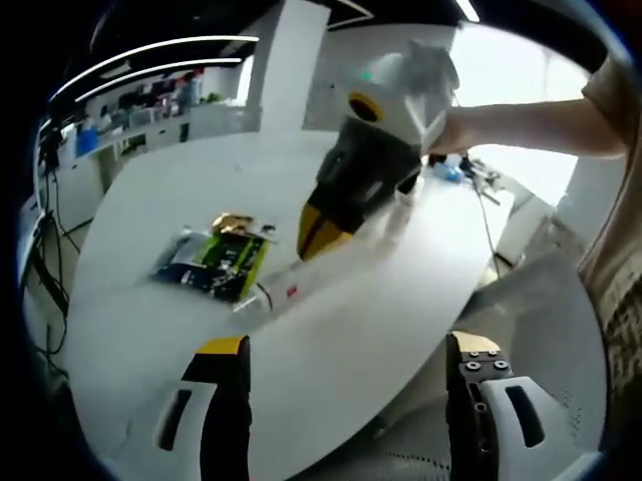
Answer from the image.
- What is the distance between the camera and the white table at x=341, y=341, in mm? Answer in JSON.
- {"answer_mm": 205}
- What's the distance to pixel x=479, y=207 from the camera position, in mm? Answer in JSON.
- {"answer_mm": 678}
- Report the depth value at pixel x=442, y=122. Report lengths in mm. Answer in JSON.
- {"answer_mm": 132}
- Pixel x=274, y=409 closer than pixel x=177, y=137? Answer in JSON.
- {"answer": true}
- What's the depth of pixel x=440, y=198 in this frame, in mm? Answer in JSON.
- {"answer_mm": 623}
- camera to pixel x=218, y=155 distance pls
Report lengths in mm. Answer in JSON.
- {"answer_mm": 583}
- Work out how far pixel x=406, y=372 is from the camera's viewpoint. Report lengths in mm. Answer in JSON.
- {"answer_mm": 185}
